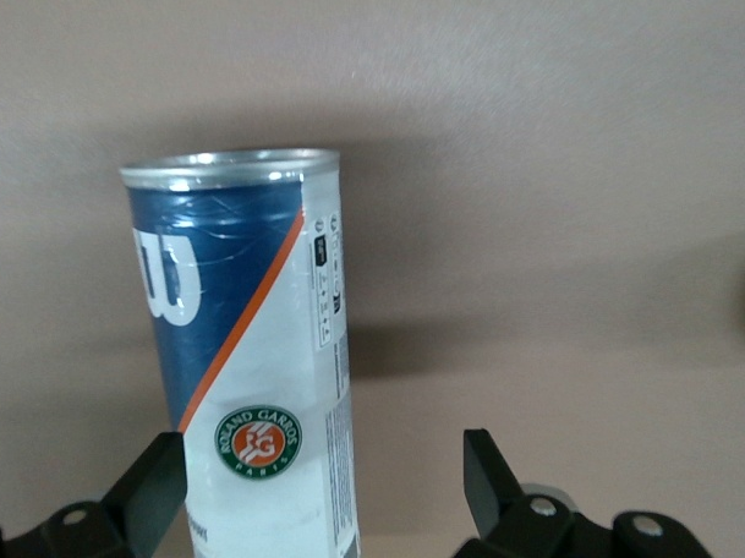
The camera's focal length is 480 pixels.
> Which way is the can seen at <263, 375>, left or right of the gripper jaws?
left
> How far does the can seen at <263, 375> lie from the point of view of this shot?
roughly 6.3 inches
